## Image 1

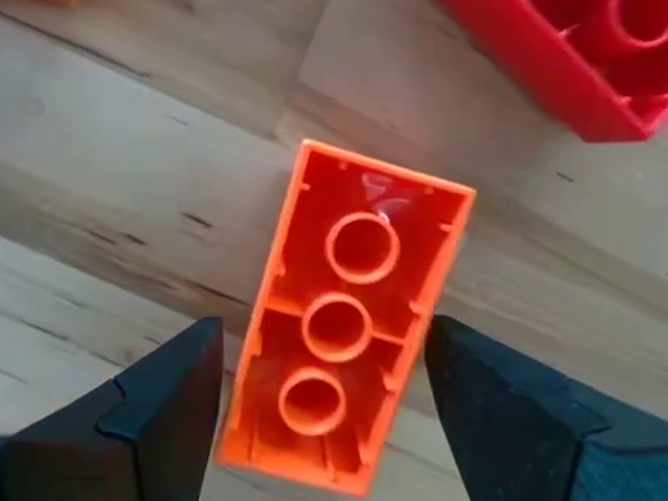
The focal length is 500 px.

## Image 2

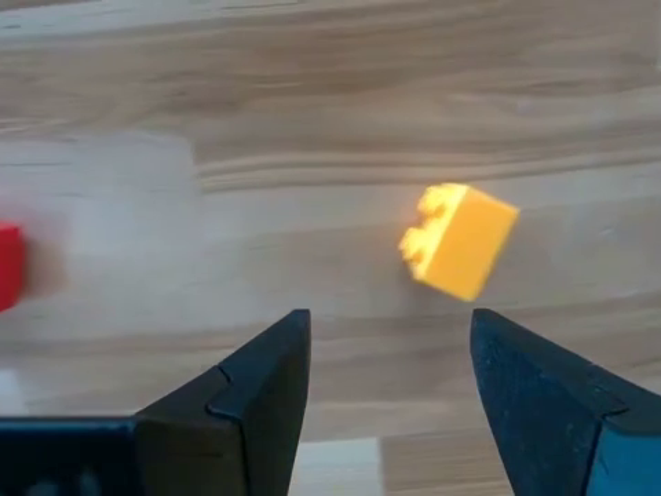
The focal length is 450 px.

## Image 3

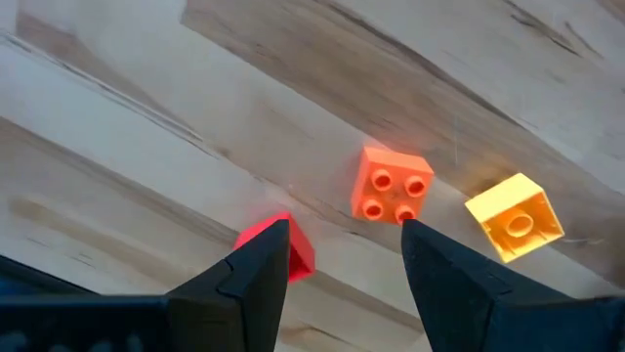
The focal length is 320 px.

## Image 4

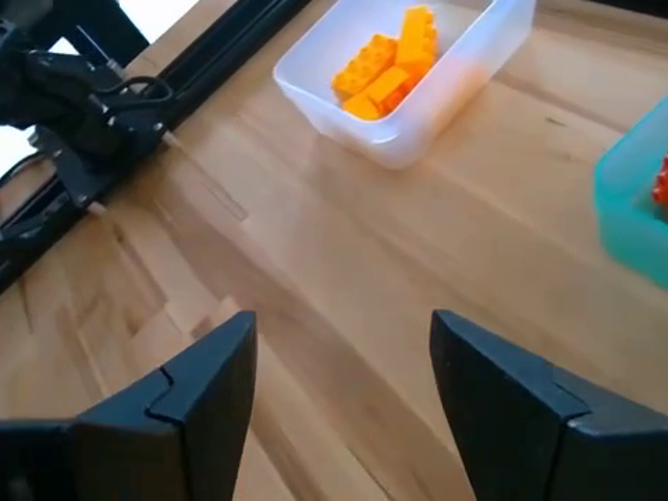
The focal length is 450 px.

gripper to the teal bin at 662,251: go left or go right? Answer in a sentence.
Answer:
Measured against the claw, the teal bin at 662,251 lies right.
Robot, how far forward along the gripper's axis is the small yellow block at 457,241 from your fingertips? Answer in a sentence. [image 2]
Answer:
Moving straight along its axis, the tool tip reaches the level of the small yellow block at 457,241 after 34 millimeters.
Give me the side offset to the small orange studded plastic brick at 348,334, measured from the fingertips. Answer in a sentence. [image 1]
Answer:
The lateral offset of the small orange studded plastic brick at 348,334 from the gripper fingertips is 2 millimeters to the right.
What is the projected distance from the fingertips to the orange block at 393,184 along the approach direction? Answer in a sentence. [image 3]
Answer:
The approach depth from the fingertips to the orange block at 393,184 is about 43 millimeters.
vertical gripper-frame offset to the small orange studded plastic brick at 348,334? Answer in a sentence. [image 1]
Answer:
In the gripper frame, the vertical correction needed to align with the small orange studded plastic brick at 348,334 is 6 millimeters up.
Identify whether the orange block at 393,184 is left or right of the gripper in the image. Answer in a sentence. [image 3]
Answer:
The orange block at 393,184 is positioned to the gripper's right.
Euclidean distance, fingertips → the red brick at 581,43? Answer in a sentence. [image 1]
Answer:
The Euclidean distance from the gripper fingertips to the red brick at 581,43 is 73 millimeters.
